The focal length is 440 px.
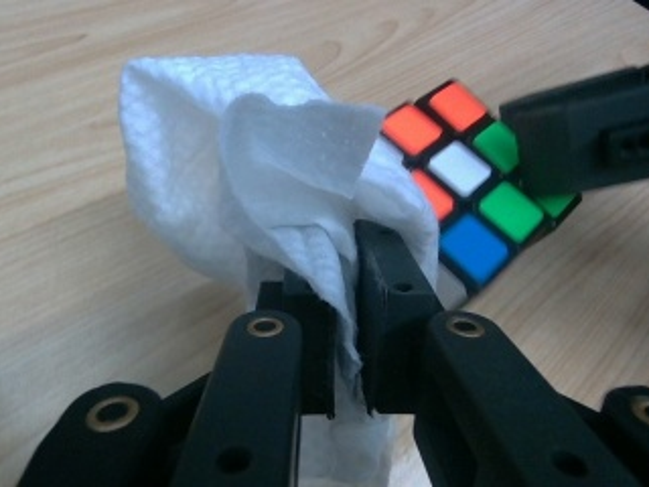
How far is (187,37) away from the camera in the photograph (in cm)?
22.2

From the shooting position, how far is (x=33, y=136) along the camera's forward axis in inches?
6.67

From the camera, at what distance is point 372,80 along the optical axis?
0.775 ft

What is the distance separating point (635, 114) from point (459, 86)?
48mm

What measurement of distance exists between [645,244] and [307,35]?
0.659 ft

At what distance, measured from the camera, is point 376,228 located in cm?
9.2

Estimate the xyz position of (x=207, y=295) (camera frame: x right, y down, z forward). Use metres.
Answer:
(-0.041, 0.018, 0.151)

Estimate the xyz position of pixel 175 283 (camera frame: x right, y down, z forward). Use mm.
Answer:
(-52, 14, 151)

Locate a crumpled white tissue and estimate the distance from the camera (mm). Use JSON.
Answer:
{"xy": [242, 171], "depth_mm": 76}

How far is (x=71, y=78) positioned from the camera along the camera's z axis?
191 millimetres

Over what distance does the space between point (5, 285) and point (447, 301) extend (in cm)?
13.7

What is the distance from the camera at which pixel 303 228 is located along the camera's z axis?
0.083 m

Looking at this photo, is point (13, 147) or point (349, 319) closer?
point (349, 319)

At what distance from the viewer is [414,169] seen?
0.411 feet

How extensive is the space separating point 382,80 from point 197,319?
0.536 feet

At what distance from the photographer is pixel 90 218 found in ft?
0.513

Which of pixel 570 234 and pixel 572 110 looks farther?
pixel 570 234

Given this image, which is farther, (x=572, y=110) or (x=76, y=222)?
(x=76, y=222)
